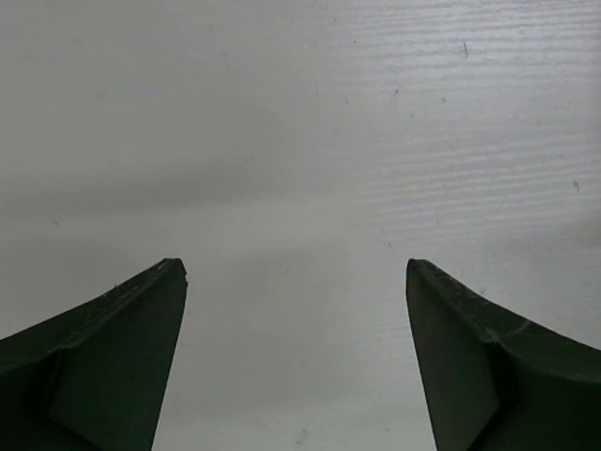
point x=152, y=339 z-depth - 12.2 centimeters
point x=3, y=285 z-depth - 23.8 centimeters
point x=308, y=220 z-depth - 22.9 centimeters
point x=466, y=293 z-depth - 11.1 centimeters
